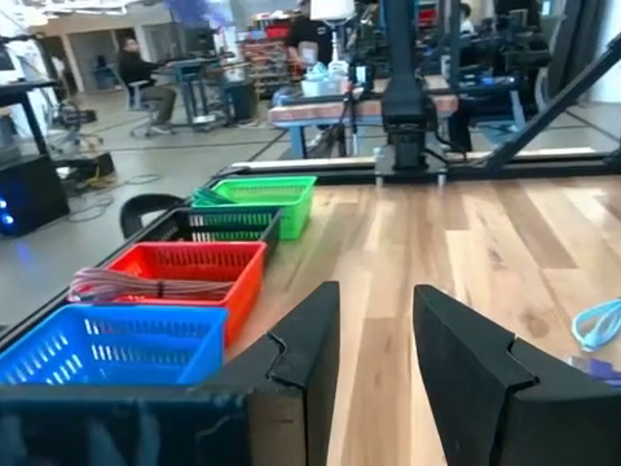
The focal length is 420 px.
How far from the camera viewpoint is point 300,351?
69 mm

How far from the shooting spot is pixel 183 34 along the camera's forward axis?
4.801 metres

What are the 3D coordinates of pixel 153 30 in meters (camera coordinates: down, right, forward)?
(-2.267, -1.748, 4.821)

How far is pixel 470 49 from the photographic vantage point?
2058 millimetres

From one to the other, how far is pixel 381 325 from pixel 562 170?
1.788ft

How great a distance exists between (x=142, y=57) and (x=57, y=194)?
2.144 m

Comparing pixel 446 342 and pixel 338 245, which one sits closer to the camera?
pixel 446 342

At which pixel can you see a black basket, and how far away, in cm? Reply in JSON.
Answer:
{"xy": [225, 223], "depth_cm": 61.2}

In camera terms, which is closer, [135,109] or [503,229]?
[503,229]

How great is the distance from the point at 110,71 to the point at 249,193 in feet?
16.900

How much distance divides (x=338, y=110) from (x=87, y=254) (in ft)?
6.983

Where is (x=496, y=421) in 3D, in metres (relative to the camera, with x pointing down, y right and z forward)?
(0.028, 0.028, 0.061)

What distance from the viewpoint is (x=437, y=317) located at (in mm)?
84

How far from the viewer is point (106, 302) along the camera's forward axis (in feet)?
1.246

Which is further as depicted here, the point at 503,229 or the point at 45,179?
the point at 45,179

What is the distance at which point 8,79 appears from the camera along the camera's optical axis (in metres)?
3.633

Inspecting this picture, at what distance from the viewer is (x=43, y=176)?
139.86 inches

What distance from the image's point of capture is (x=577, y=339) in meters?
0.325
